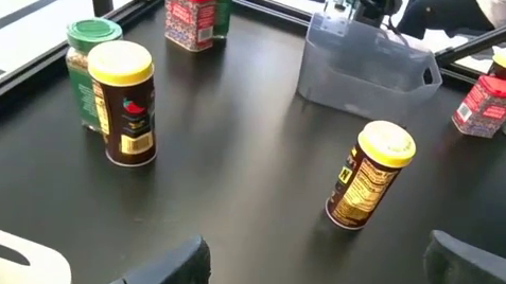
<question>Is the gripper going to be short of the yellow-lidded jar near (x=384, y=149) even after moving 30 cm in the direction it points? True or false?</question>
<answer>false</answer>
<question>How far apart sideways are the gripper tips and the yellow-lidded jar near (x=384, y=149), and in what direction, in centimetres? Tell me briefly.</question>
<answer>Roughly 7.9 cm to the right.</answer>
